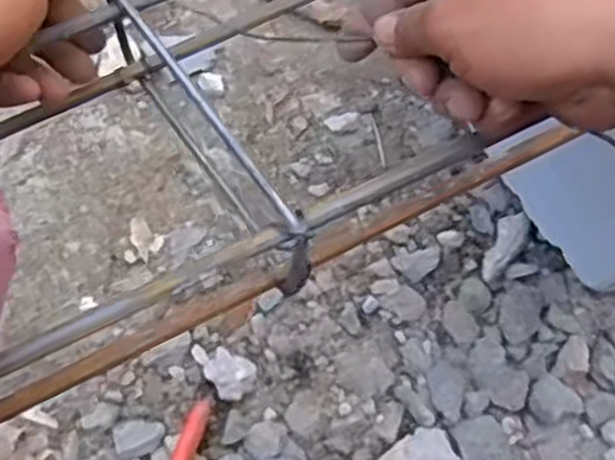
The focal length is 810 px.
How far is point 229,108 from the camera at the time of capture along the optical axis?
0.615 m

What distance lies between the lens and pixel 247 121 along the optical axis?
2.018 ft

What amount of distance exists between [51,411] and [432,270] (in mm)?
276

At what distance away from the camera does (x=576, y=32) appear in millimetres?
260

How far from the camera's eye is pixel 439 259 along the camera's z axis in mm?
595

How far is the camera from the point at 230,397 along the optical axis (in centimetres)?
54.7

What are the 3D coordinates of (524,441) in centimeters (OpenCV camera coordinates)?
(14.1, 13.7, 57.6)

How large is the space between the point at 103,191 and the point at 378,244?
201 millimetres

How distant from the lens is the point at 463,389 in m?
0.578

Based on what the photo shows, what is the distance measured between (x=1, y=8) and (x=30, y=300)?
1.006 ft

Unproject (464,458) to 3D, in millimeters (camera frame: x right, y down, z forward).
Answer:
(100, 146, 564)

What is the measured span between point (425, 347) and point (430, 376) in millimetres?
19

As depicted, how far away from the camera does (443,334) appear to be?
58.8cm

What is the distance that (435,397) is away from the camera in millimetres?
574

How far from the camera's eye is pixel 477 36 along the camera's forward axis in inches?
10.79

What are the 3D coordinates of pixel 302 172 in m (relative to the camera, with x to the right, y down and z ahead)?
(-0.005, -0.045, 0.616)
